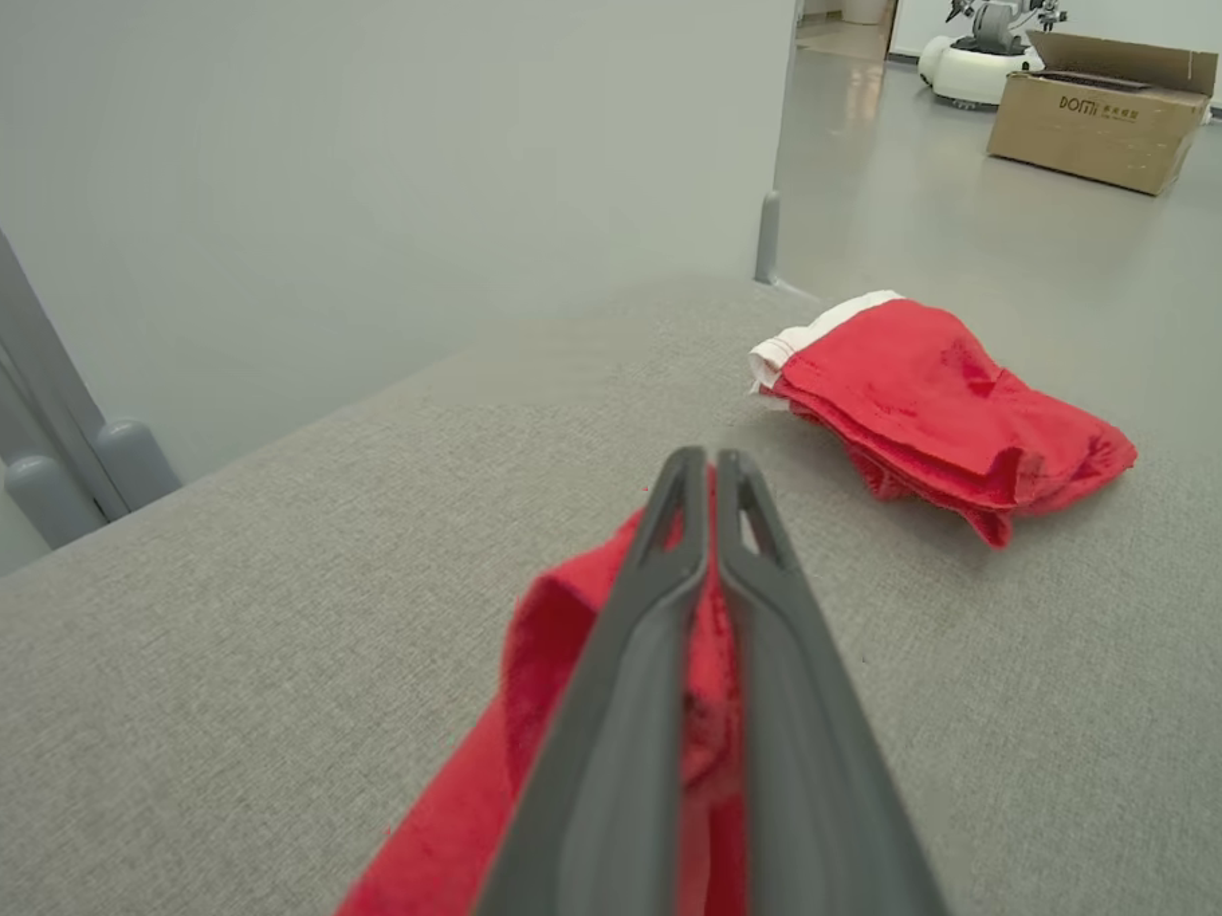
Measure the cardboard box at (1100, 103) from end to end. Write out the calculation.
Physical size ≈ 63.8 cm
Edge pixels: (1008, 81), (1198, 128)
Size in the image = sqrt((1198 - 1008)^2 + (128 - 81)^2) = 196 px
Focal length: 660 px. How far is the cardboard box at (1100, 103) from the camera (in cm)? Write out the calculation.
Depth = focal length * physical size / size in the image = 660 * 63.8 / 196 = 214.8 cm
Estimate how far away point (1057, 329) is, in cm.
154.1
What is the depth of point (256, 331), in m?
0.61
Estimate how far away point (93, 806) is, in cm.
18.8
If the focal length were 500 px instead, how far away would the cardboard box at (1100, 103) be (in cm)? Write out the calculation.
Depth = focal length * physical size / size in the image = 500 * 63.8 / 196 = 162.8 cm
